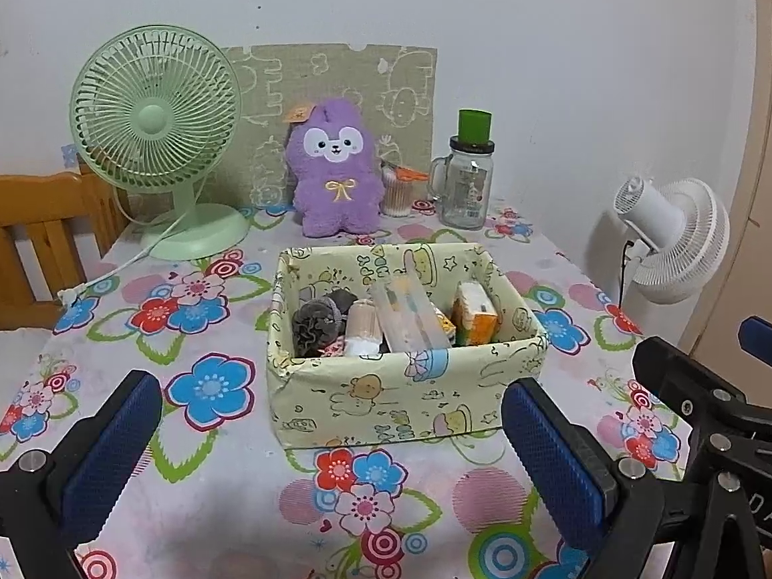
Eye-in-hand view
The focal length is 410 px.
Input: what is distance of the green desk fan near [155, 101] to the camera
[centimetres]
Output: approx. 41.6 centimetres
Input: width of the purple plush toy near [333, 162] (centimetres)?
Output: approx. 12.8 centimetres
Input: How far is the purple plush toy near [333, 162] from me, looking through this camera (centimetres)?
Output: approx. 59.6 centimetres
